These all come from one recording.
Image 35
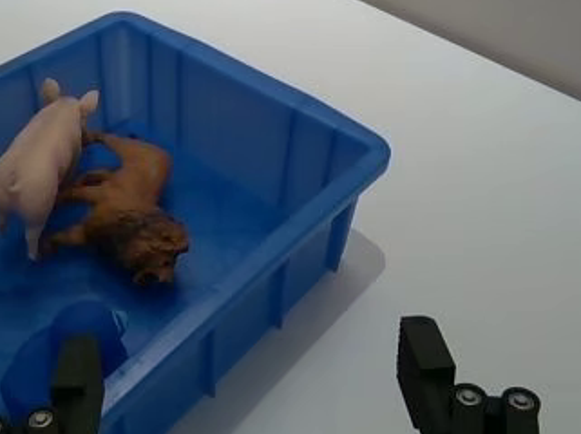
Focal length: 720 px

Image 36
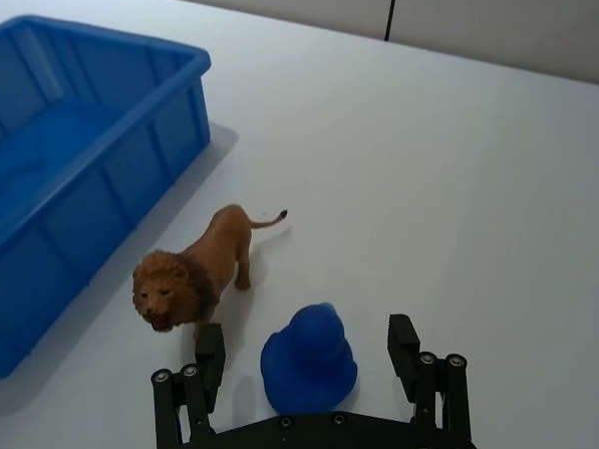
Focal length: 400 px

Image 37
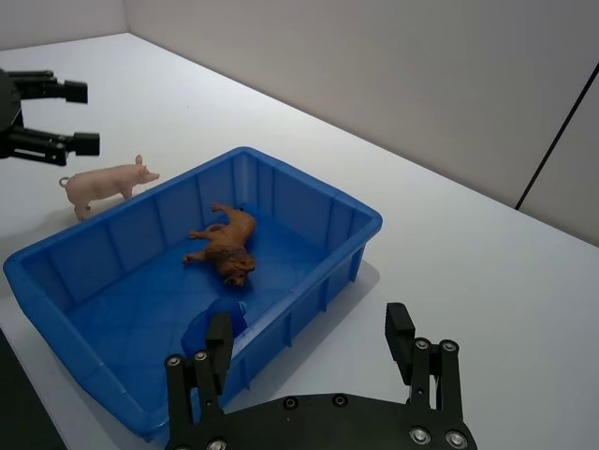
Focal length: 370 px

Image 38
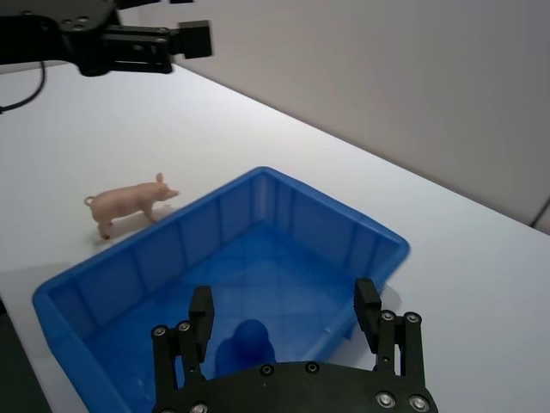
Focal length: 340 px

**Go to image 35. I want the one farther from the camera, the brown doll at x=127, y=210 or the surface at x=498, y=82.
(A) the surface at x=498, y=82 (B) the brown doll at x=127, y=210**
(A) the surface at x=498, y=82

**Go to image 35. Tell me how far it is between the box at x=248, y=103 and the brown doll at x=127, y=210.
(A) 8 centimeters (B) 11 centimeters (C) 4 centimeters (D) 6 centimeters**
(A) 8 centimeters

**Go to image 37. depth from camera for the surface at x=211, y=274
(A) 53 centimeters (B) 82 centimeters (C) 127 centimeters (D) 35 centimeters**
(D) 35 centimeters

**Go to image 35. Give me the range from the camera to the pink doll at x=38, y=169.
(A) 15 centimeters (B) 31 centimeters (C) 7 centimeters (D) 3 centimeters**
(B) 31 centimeters

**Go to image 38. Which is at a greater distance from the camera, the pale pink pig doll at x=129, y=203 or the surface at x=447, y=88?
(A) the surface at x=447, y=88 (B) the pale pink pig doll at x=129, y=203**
(A) the surface at x=447, y=88

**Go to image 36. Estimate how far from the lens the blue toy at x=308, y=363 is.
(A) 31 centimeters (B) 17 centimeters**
(B) 17 centimeters

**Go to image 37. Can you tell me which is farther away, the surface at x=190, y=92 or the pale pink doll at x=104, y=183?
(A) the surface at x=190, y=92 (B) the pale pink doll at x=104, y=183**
(A) the surface at x=190, y=92

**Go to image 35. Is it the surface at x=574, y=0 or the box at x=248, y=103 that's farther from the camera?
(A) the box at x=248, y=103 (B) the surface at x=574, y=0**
(B) the surface at x=574, y=0

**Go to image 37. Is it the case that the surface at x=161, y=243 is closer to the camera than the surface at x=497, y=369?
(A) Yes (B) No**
(B) No

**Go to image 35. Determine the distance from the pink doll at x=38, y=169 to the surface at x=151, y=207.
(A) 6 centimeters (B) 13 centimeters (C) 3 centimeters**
(A) 6 centimeters

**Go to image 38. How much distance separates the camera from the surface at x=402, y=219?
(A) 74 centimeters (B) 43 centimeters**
(B) 43 centimeters

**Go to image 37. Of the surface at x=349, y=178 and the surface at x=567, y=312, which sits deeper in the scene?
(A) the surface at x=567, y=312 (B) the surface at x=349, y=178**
(B) the surface at x=349, y=178

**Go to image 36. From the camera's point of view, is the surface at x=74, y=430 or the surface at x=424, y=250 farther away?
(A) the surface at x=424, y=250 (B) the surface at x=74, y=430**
(A) the surface at x=424, y=250

